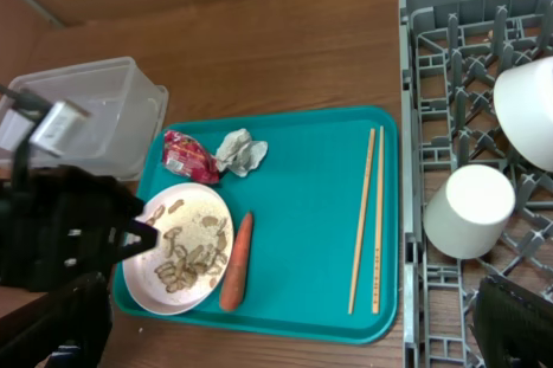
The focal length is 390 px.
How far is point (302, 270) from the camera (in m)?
0.486
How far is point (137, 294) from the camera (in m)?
0.542
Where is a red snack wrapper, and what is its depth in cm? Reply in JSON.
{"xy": [188, 160], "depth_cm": 60.9}
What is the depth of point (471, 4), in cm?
50.2
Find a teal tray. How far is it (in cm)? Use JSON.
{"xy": [298, 194], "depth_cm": 53.3}
